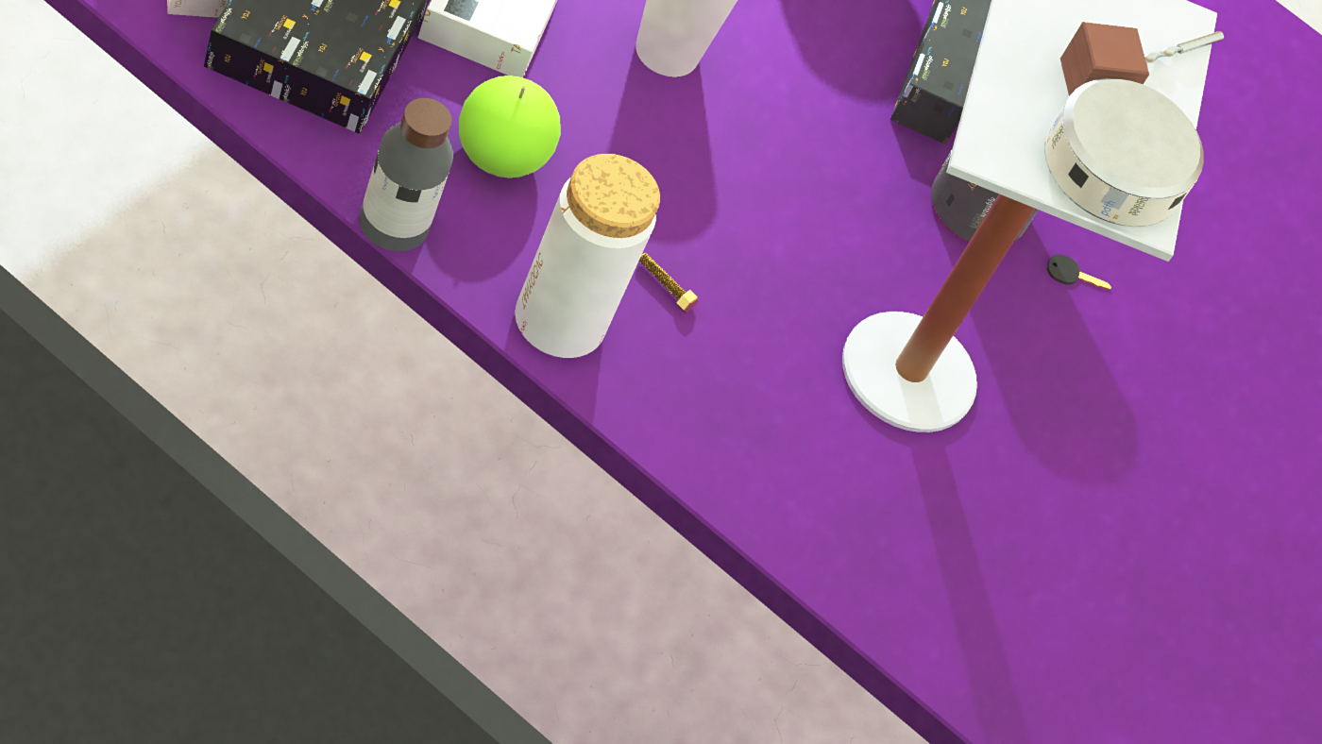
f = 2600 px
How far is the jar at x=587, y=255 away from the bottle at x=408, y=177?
approximately 0.13 meters
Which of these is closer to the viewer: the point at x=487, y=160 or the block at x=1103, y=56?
the block at x=1103, y=56
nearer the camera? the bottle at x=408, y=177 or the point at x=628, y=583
the bottle at x=408, y=177
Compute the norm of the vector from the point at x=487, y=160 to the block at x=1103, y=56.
approximately 0.44 meters
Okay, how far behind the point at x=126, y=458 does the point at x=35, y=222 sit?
approximately 1.10 meters
